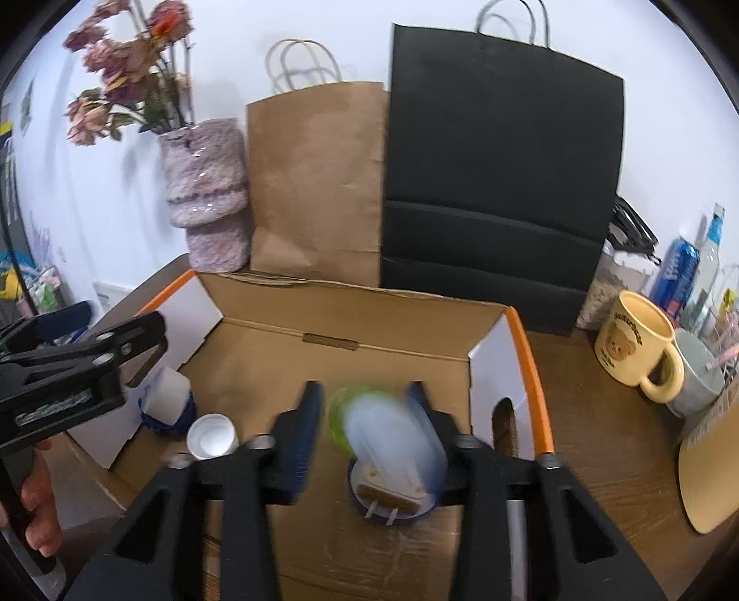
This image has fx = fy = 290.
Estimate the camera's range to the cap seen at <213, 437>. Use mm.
175 millimeters
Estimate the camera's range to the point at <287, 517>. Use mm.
146 millimeters
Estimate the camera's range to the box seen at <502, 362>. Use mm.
199 millimeters
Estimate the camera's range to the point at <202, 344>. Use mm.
276 millimeters
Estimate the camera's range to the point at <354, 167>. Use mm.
299 millimeters
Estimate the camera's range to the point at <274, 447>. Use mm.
71 millimeters
